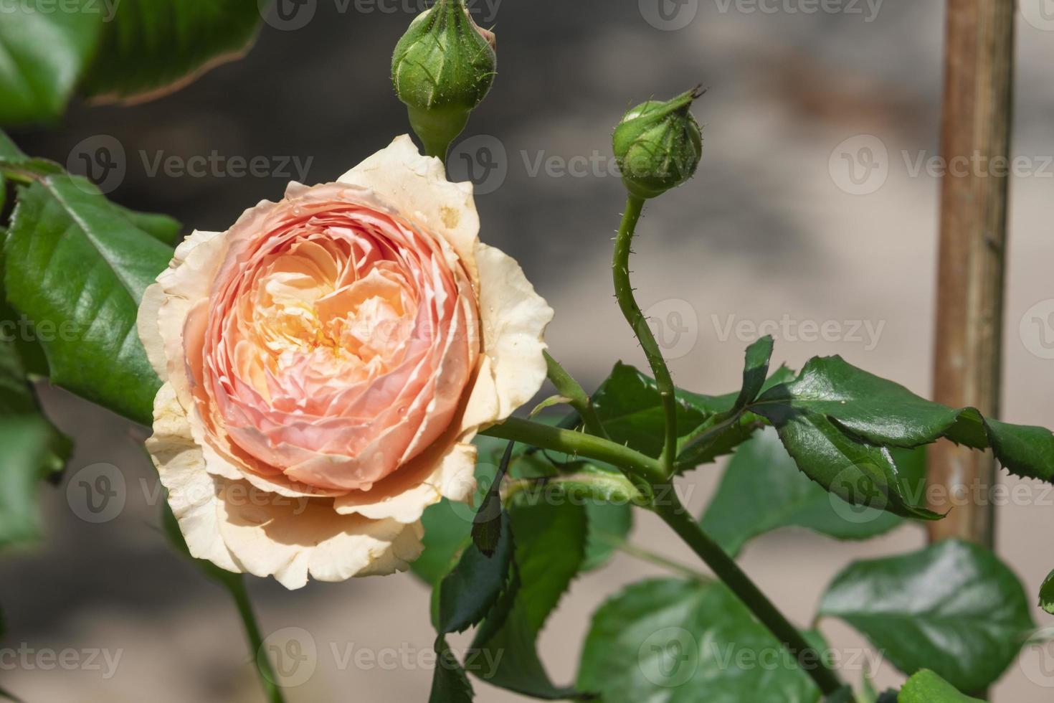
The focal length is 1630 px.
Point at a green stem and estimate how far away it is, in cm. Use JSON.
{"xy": [643, 328], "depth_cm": 29.2}
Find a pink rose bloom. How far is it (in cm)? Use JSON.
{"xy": [334, 369], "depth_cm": 27.6}
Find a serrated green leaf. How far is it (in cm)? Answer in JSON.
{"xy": [937, 611], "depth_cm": 41.0}
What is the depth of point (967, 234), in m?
0.387
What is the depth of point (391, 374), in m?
0.267
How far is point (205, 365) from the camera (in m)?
0.276
